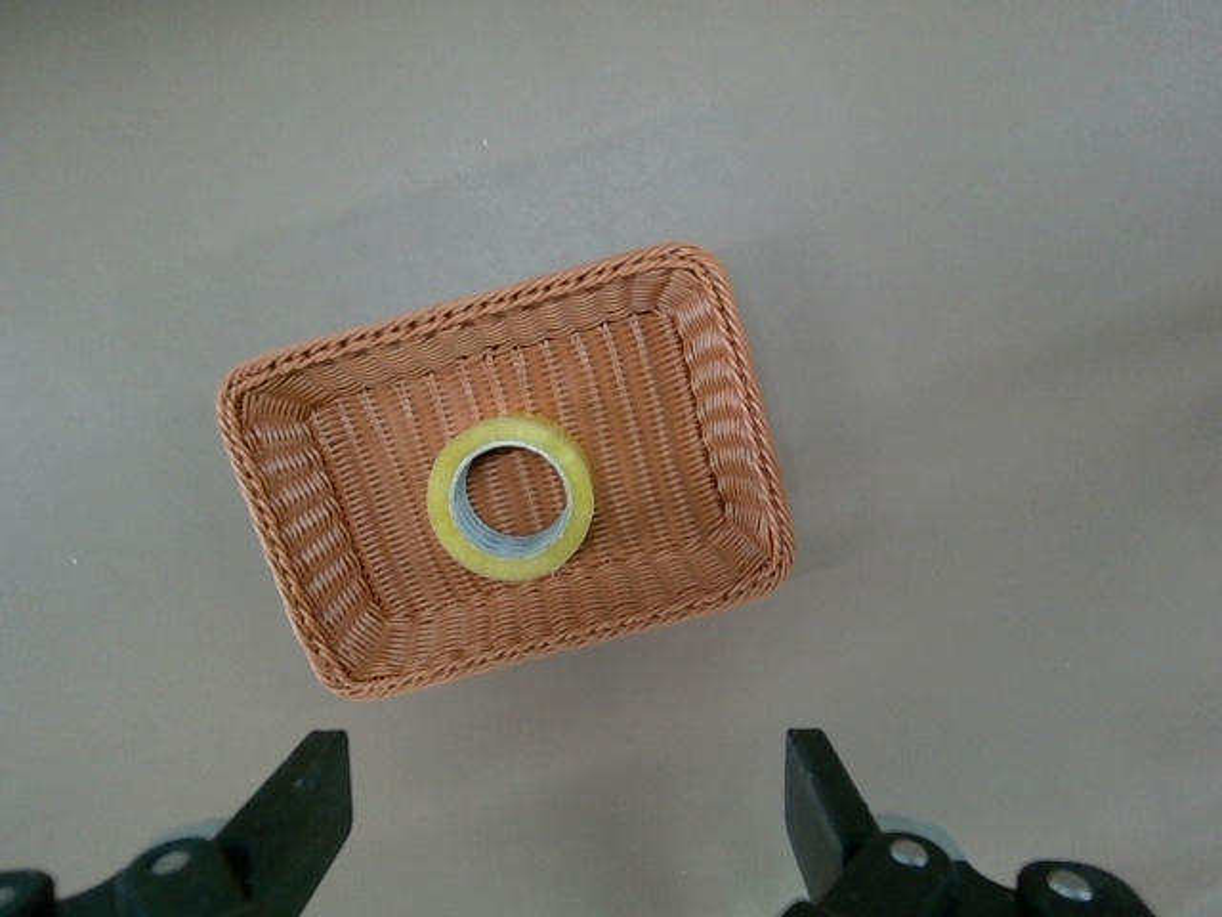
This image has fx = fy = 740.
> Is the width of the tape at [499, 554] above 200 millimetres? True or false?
false
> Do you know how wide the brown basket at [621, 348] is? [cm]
24.0 centimetres
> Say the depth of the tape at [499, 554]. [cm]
50.4 centimetres
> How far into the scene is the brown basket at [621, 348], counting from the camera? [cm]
52.9 centimetres
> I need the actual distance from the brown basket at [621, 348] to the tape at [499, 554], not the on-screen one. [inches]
6.6 inches
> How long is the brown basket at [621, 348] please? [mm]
341 millimetres
